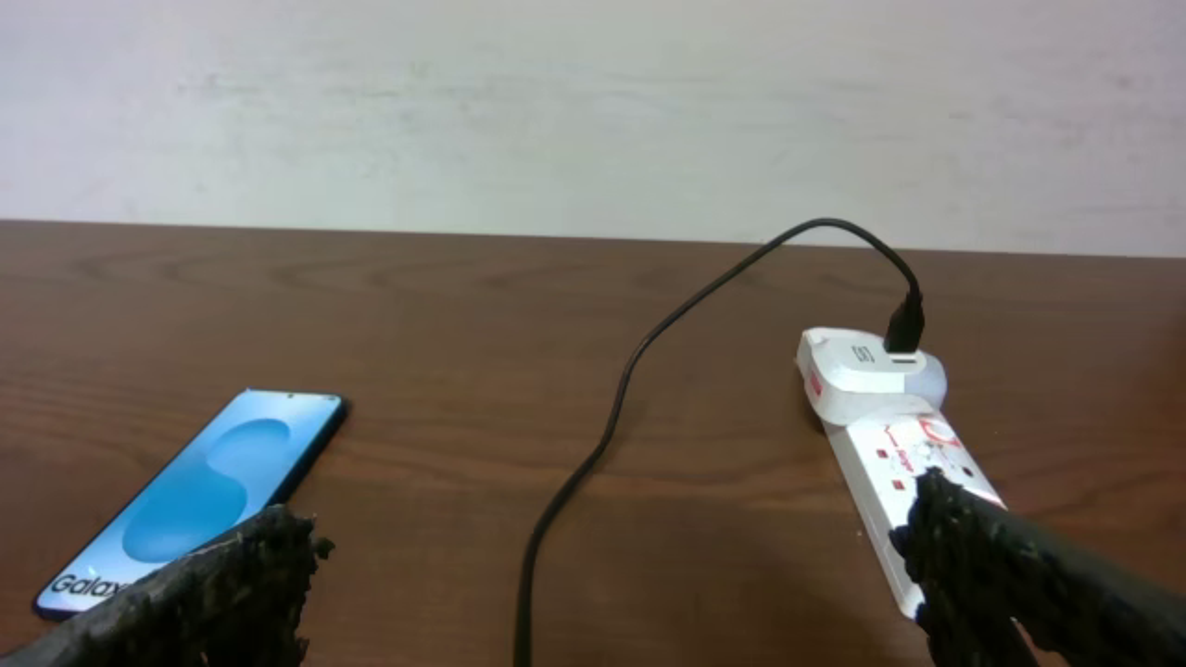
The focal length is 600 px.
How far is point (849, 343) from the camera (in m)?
0.342
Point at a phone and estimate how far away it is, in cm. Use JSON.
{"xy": [236, 471], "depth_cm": 32.2}
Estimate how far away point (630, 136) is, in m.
0.555
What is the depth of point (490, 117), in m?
0.557
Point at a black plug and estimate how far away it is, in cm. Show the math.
Position in the image: (903, 334)
Endpoints: (898, 353), (915, 292)
Size in pixels = √((915 − 898)² + (353 − 292)²) = 63 px
Actual size ≈ 3.4 cm
Distance from the camera = focal length × actual size ÷ size in pixels = 600 × 3.4 ÷ 63 = 32.4 cm
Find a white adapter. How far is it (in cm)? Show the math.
Position in the image: (875, 390)
Endpoints: (846, 480), (953, 433)
Size in pixels = √((953 − 846)² + (480 − 433)²) = 117 px
Actual size ≈ 6.1 cm
Distance from the camera = focal length × actual size ÷ size in pixels = 600 × 6.1 ÷ 117 = 31.3 cm
